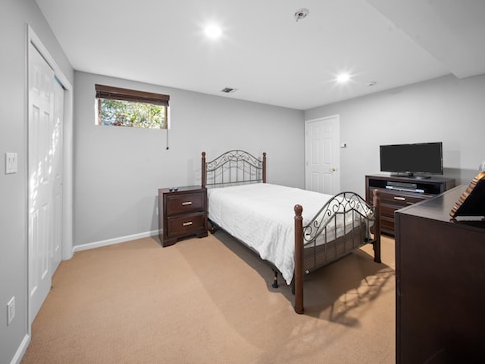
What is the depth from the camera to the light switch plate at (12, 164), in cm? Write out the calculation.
Edge pixels: (11, 152), (11, 174)
True span parallel to the image plane ≈ 12.4 cm
Apparent span = 174 - 152 = 22 px
Focal length ≈ 220 px
Distance from the camera = focal length · true span / apparent span = 220 · 12.4 / 22 = 124.0 cm
